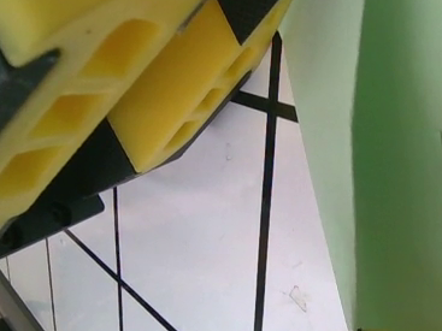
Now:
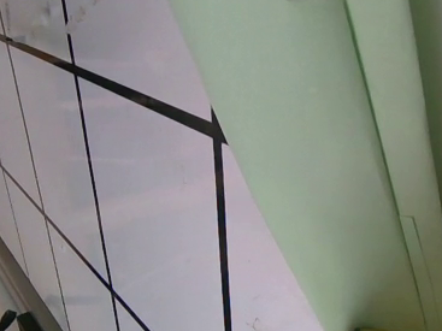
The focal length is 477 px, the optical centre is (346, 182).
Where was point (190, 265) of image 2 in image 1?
[223, 243]
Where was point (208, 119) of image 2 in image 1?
[265, 95]
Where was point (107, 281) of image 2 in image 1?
[116, 271]
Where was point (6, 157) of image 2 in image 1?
hidden
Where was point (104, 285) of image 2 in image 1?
[111, 277]
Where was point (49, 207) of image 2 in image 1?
hidden
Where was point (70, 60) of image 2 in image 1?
hidden
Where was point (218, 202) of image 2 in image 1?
[265, 175]
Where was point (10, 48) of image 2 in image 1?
hidden
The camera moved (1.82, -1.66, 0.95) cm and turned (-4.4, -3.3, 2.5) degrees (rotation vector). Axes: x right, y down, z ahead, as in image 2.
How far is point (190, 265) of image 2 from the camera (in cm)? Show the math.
In image 1: (223, 243)
Lens distortion: small
Corrected for the turn = (223, 243) rotated by (4.4, 3.3, -2.5) degrees = (255, 210)
Parallax in x = 255 - 190 = 65 px
Pixels from centre = 255 - 346 = -91 px
Depth = (focal length * move right - pixels from centre * move ahead) / parallax = (477 * 1.82 - (-91) * 0.95) / 65 = (868.14 - (-86.45)) / 65 = 954.59 / 65 = 14.7 cm
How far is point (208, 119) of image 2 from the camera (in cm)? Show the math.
In image 1: (265, 95)
Lens distortion: small
Corrected for the turn = (265, 95) rotated by (4.4, 3.3, -2.5) degrees = (287, 61)
Parallax in x = 287 - 208 = 79 px
Pixels from centre = 287 - 346 = -59 px
Depth = (focal length * move right - pixels from centre * move ahead) / parallax = (477 * 1.82 - (-59) * 0.95) / 79 = (868.14 - (-56.05)) / 79 = 924.19 / 79 = 11.7 cm
